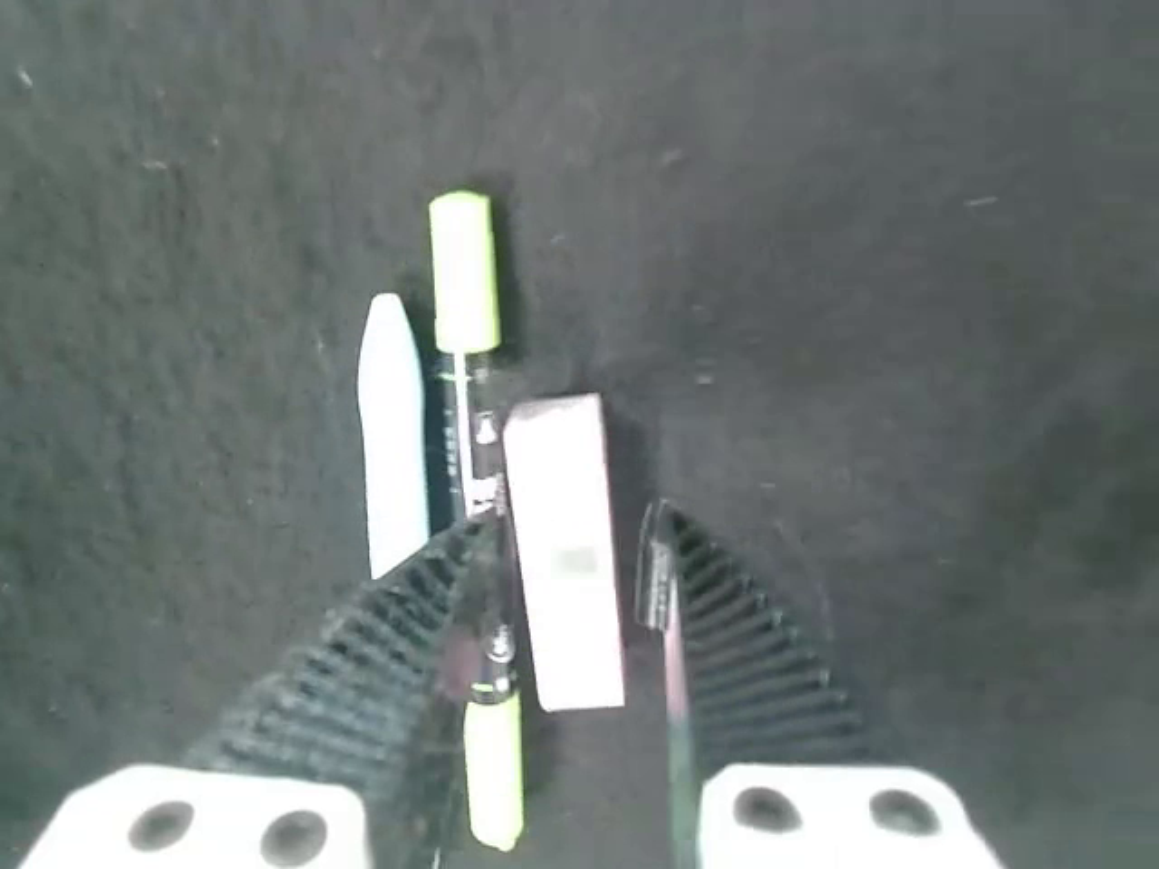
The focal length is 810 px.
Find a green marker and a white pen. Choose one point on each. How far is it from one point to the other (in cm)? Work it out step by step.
Green marker: pixel (462, 272), depth: about 14.3 cm
White pen: pixel (393, 437), depth: about 15.3 cm
Offset in the image plane: about 3.2 cm
Depth offset = 15.3 - 14.3 = 1.0 cm
Total distance = sqrt(offset in the image plane^2 + depth offset^2) = sqrt(3.2^2 + 1.0^2) = 3.4 cm
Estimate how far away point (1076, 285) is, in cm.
14.7
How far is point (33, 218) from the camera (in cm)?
14.9
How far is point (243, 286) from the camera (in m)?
0.15
